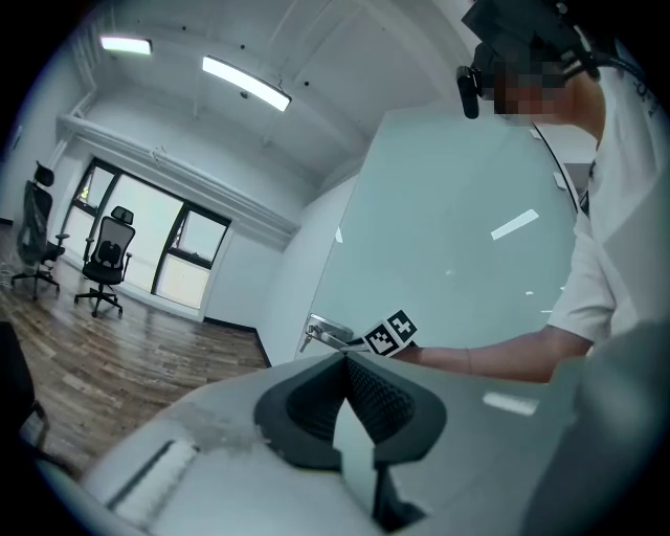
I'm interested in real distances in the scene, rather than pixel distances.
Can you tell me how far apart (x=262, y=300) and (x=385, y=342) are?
2690 mm

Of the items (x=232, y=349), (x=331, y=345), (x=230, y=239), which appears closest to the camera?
(x=331, y=345)

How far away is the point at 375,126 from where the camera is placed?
1.645 metres

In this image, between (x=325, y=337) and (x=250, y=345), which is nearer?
(x=325, y=337)

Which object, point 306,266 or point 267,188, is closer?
point 306,266

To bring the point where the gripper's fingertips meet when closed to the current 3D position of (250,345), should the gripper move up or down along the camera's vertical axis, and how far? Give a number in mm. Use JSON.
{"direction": "down", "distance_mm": 1036}

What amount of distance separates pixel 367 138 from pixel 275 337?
293.7 cm

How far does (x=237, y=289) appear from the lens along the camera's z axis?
7.459ft

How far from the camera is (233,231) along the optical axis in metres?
2.194

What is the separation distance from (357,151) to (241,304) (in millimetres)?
2935

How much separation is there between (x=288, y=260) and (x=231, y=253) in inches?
36.88

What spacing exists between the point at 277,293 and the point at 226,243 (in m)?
1.152

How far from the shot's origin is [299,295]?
159.7 centimetres

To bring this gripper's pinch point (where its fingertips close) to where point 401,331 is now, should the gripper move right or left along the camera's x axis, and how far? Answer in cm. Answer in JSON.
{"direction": "right", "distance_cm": 10.2}

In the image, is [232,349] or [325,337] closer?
[325,337]

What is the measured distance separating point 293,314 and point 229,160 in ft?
8.361

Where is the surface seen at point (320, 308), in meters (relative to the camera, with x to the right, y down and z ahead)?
(-0.065, 0.142, 0.563)

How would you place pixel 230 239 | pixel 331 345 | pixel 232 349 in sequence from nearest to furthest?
pixel 331 345 < pixel 232 349 < pixel 230 239

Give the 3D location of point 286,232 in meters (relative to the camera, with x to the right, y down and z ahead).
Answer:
(-0.919, -0.645, 2.665)

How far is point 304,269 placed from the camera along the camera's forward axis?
1.749 m

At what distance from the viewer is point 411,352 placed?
0.806 ft

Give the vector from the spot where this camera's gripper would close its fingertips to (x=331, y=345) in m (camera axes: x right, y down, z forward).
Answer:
(-0.030, 0.177, 0.338)

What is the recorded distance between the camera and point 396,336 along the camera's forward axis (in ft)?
0.814

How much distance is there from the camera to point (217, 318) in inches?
82.13

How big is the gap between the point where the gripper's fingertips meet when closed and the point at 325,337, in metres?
0.386

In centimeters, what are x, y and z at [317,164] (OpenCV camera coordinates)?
(-37.8, -190.0, 254.8)

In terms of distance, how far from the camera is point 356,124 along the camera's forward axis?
5.552ft
